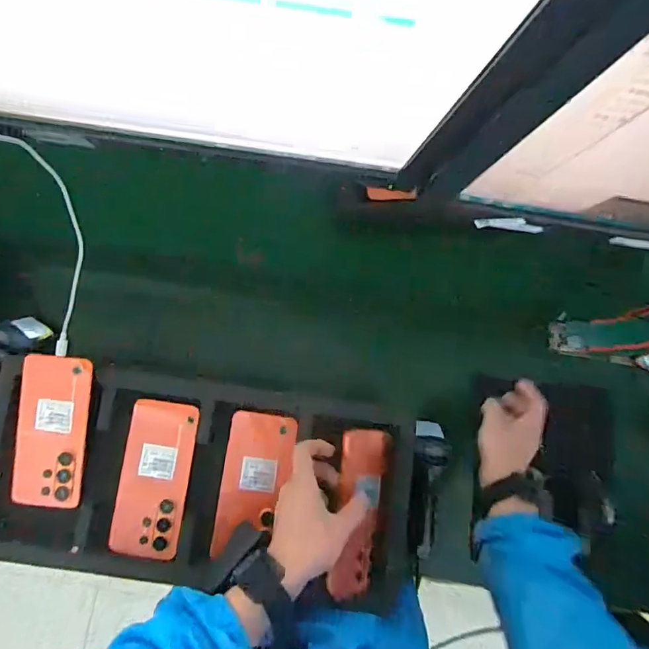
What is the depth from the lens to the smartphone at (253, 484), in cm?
54.6
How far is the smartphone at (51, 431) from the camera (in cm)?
54.4
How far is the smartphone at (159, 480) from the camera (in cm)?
54.8
